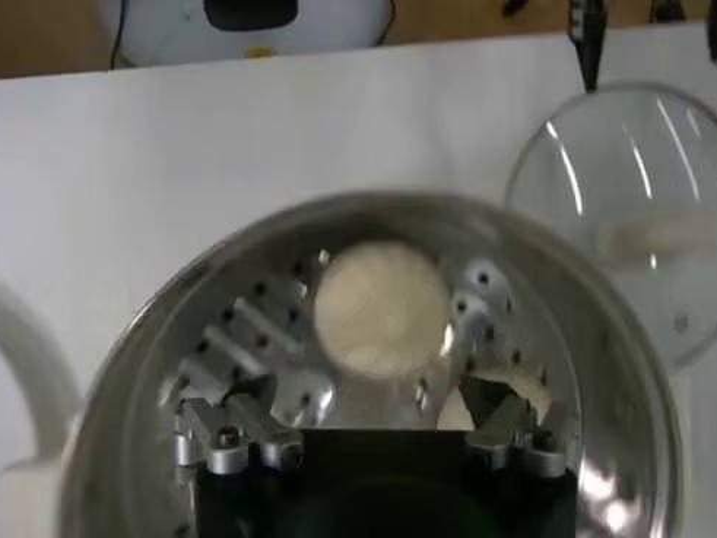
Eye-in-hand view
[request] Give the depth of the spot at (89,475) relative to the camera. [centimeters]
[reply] approximately 22.6 cm
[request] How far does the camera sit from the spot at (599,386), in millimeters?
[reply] approximately 289 mm
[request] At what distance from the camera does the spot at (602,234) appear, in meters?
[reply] approximately 0.442 m
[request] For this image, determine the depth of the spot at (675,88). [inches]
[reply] approximately 18.9 in
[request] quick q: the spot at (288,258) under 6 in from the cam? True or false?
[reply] false
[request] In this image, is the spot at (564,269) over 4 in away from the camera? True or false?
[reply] true
